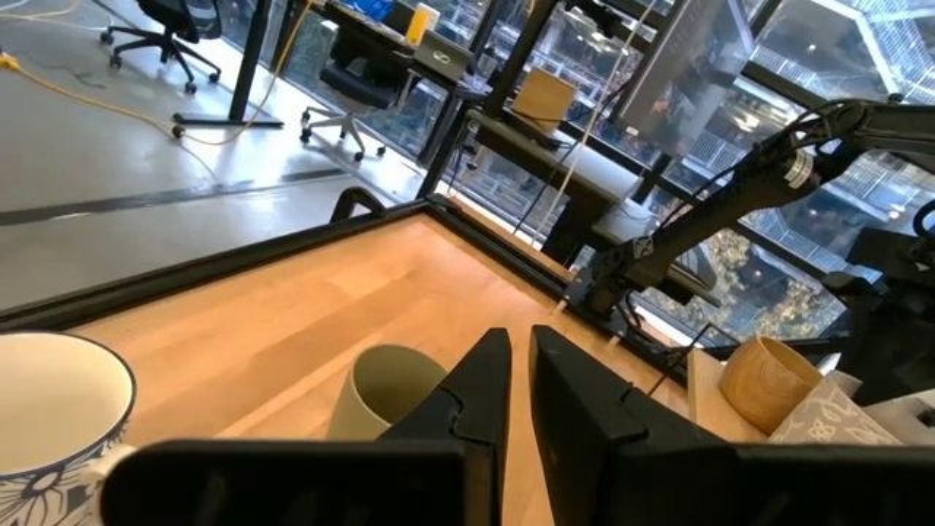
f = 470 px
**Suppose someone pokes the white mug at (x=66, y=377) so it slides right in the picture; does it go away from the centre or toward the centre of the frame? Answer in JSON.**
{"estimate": "toward the centre"}

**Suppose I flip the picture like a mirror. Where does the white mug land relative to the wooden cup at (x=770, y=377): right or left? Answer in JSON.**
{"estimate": "right"}

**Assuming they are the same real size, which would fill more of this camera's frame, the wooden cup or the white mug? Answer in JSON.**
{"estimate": "the white mug"}

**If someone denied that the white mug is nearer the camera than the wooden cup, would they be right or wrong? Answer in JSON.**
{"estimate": "wrong"}

